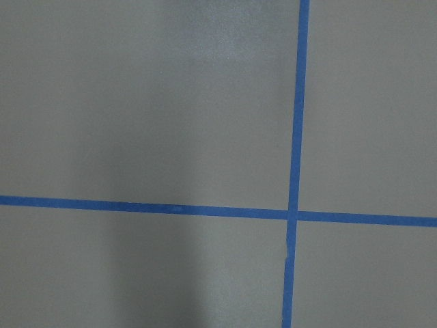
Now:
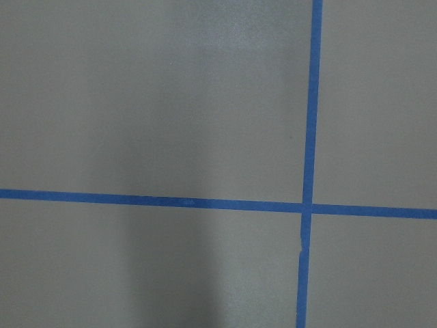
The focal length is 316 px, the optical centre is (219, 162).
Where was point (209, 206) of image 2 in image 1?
[197, 212]
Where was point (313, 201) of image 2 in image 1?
[299, 209]
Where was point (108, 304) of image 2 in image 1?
[94, 311]
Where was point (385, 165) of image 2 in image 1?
[367, 174]
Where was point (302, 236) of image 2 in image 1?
[288, 243]
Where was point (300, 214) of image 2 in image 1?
[285, 221]
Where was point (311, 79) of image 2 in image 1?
[297, 90]
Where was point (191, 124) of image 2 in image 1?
[180, 132]
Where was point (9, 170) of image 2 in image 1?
out of view
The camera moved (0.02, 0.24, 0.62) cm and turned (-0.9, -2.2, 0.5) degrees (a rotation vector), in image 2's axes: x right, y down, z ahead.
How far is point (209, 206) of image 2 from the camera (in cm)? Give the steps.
Match in image 1: (197, 212)
Lens distortion: small
Without the rotation = (197, 212) rotated by (0.9, 2.2, -0.5) degrees = (210, 207)
Shift in x = 210 − 209 = 1 px, too small to triangulate
Estimated depth ≈ 32.8 cm
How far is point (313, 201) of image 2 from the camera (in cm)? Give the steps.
Match in image 1: (299, 209)
Lens distortion: small
Without the rotation = (299, 209) rotated by (0.9, 2.2, -0.5) degrees = (312, 204)
Shift in y = 204 − 201 = 3 px, too small to triangulate
Estimated depth ≈ 32.3 cm
